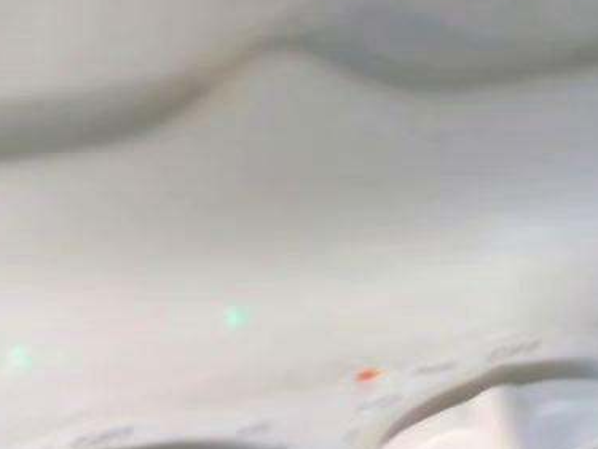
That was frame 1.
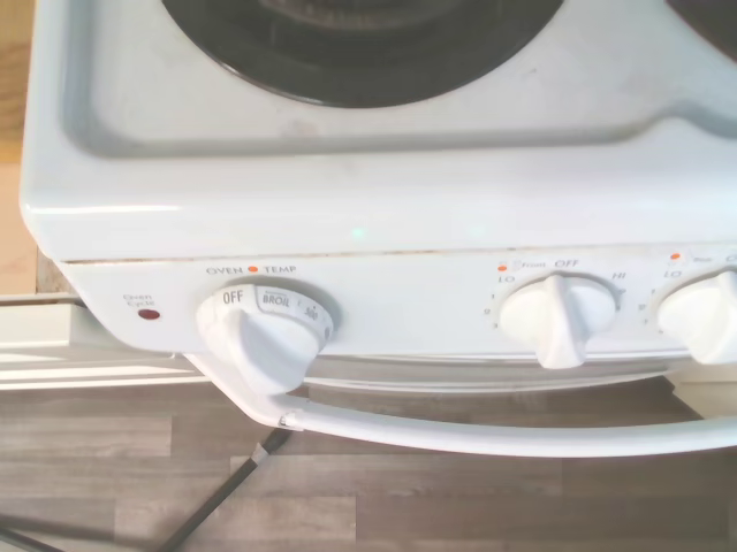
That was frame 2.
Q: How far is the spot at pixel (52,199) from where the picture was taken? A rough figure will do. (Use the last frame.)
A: 26 cm.
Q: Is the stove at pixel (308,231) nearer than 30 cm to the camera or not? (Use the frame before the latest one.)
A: Yes.
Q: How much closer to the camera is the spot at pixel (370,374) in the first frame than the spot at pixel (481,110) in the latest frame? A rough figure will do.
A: 11 cm.
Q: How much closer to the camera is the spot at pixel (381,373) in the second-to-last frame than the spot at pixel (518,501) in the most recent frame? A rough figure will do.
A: 108 cm.
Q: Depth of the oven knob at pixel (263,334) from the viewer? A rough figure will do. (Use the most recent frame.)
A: 30 cm.
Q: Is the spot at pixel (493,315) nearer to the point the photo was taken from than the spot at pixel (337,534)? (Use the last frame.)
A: Yes.
